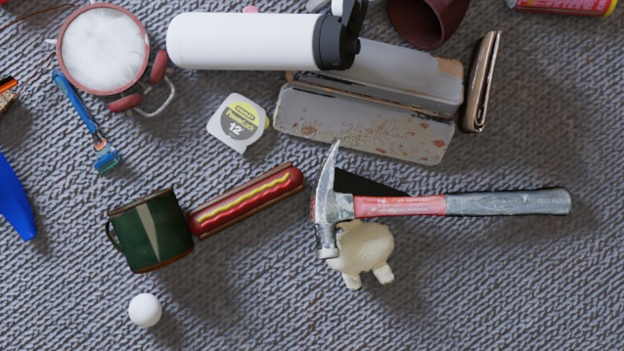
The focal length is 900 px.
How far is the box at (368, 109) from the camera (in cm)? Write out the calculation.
Opposite edges: (279, 91), (454, 129)
True size parallel to the image plane ≈ 22.0 cm
Apparent size = sqrt((454 - 279)^2 + (129 - 91)^2) = 179 px
Distance from the camera = focal length * true size / apparent size = 900 * 22.0 / 179 = 110.6 cm
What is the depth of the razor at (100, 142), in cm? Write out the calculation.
Opposite edges: (52, 72), (115, 166)
True size parallel to the image plane ≈ 14.0 cm
Apparent size = sqrt((115 - 52)^2 + (166 - 72)^2) = 113 px
Distance from the camera = focal length * true size / apparent size = 900 * 14.0 / 113 = 111.5 cm
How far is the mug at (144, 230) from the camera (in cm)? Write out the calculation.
Opposite edges: (113, 245), (185, 216)
True size parallel to the image plane ≈ 9.4 cm
Apparent size = sqrt((185 - 113)^2 + (245 - 216)^2) = 78 px
Distance from the camera = focal length * true size / apparent size = 900 * 9.4 / 78 = 108.5 cm
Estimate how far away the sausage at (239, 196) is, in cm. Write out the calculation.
Opposite edges: (188, 228), (301, 172)
True size parallel to the image plane ≈ 15.3 cm
Apparent size = sqrt((301 - 188)^2 + (228 - 172)^2) = 126 px
Distance from the camera = focal length * true size / apparent size = 900 * 15.3 / 126 = 109.3 cm
